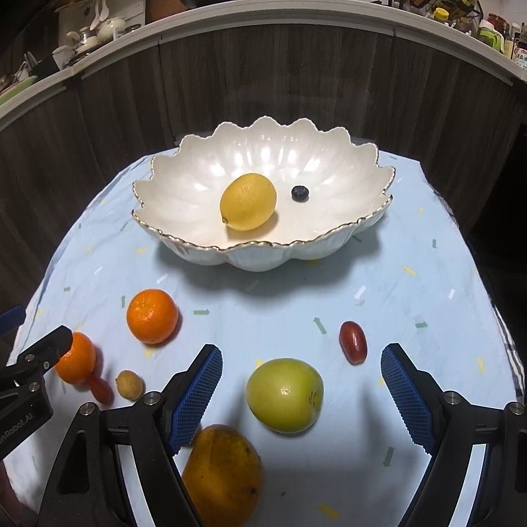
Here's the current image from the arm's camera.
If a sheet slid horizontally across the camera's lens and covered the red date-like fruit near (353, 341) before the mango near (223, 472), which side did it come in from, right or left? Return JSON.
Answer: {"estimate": "right"}
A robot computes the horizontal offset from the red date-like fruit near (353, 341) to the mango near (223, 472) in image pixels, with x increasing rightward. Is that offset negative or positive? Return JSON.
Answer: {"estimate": "negative"}
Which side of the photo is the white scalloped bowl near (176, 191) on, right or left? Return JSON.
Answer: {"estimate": "left"}
